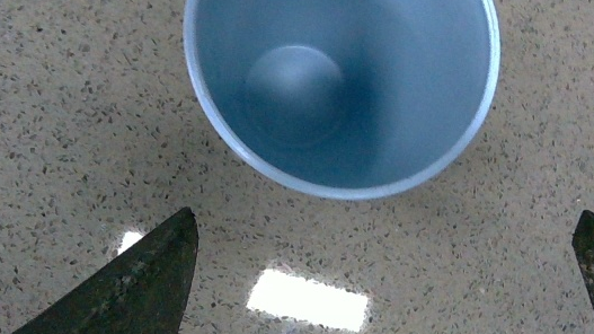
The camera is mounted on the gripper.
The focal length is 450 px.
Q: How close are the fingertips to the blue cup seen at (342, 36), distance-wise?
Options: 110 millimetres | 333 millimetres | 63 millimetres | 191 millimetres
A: 110 millimetres
